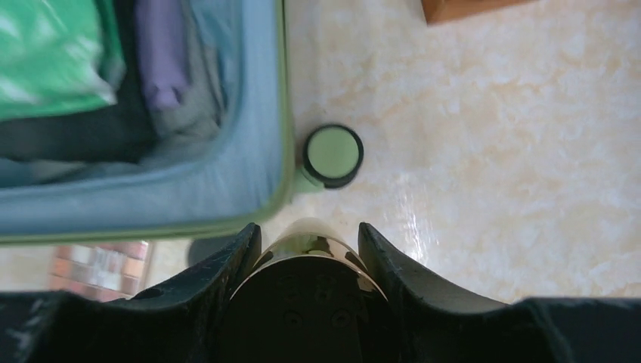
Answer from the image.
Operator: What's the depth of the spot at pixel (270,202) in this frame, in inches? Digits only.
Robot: 9.2
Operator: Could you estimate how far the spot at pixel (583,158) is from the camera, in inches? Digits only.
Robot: 13.1
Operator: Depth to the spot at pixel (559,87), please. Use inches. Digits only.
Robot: 13.1
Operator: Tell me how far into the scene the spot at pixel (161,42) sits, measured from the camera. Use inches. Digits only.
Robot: 11.8
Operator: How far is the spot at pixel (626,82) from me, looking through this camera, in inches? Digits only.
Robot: 13.1
